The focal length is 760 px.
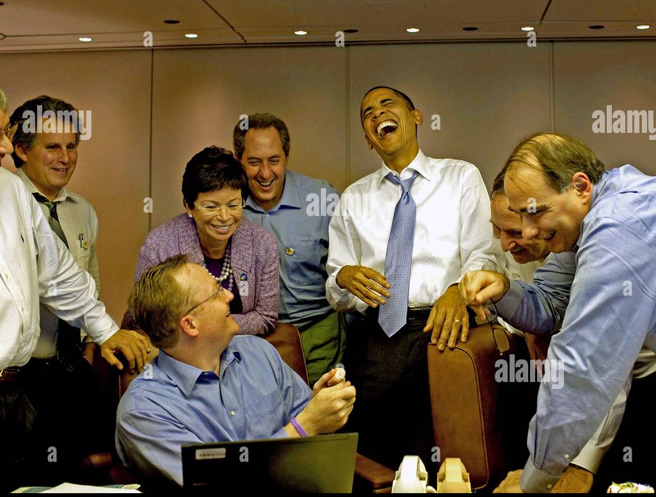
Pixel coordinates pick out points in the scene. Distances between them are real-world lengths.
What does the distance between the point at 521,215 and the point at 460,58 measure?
11.1 ft

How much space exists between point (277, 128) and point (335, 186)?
188 cm

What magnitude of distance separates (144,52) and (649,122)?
11.9 ft

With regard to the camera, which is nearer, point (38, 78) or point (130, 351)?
point (130, 351)

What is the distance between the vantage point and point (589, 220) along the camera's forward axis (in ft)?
5.96

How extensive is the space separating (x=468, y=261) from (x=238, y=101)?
2.84 meters

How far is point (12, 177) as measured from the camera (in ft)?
8.87

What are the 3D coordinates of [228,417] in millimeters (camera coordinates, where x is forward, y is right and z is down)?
(2245, -293, 498)

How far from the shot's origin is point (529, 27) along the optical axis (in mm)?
4838

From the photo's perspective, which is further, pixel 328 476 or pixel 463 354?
pixel 463 354

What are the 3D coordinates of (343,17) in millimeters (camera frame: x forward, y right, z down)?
(4714, 94, -1446)

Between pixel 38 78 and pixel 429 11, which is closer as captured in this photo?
pixel 429 11

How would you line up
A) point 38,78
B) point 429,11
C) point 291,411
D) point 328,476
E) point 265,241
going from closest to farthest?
point 328,476
point 291,411
point 265,241
point 429,11
point 38,78

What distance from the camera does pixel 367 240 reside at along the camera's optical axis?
3.27 metres

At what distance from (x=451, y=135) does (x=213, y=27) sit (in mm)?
1750

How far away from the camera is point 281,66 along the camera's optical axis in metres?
5.29

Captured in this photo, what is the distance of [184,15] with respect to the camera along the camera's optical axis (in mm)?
4750

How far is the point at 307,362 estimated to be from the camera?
3349mm

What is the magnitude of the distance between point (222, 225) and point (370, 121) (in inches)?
32.0

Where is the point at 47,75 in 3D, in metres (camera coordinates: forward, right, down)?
(5.48, -2.02, -1.25)

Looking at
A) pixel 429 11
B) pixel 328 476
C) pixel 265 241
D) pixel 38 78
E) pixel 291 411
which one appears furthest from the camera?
pixel 38 78

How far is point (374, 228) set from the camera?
129 inches

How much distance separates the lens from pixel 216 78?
17.8 feet
